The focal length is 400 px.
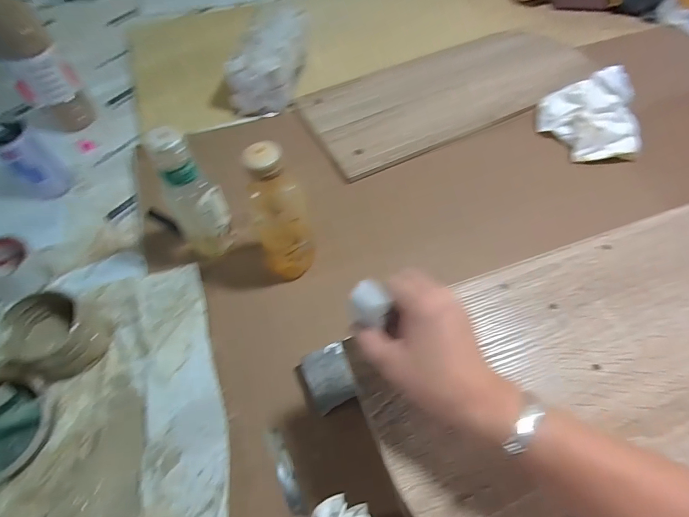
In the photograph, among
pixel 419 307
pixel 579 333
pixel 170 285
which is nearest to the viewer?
pixel 419 307

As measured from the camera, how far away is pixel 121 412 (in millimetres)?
488

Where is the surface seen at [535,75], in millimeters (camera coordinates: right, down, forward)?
(392, -375, 815)

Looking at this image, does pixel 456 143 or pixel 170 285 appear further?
pixel 456 143

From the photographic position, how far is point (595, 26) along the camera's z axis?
904 mm

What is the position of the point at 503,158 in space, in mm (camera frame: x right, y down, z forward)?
(293, -183, 731)

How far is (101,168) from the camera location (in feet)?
2.273

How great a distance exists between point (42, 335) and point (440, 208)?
0.622 m

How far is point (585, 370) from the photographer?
352mm

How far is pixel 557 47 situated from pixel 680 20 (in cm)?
39.0

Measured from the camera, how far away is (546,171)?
0.722 meters

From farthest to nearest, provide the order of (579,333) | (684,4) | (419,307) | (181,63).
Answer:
(684,4)
(181,63)
(579,333)
(419,307)

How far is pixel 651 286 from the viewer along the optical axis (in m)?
0.396

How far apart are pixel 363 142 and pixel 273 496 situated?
0.544 meters

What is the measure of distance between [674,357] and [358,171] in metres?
0.480

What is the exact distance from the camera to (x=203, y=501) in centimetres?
43.0

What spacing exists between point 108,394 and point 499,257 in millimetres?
647

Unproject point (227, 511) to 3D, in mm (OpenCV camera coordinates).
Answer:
(-121, 263, 420)

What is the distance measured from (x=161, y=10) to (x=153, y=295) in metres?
0.801

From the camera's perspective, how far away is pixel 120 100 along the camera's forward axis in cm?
81.8

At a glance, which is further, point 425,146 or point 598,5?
point 598,5

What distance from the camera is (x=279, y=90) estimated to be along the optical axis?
0.730 m

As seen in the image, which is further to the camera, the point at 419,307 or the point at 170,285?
the point at 170,285
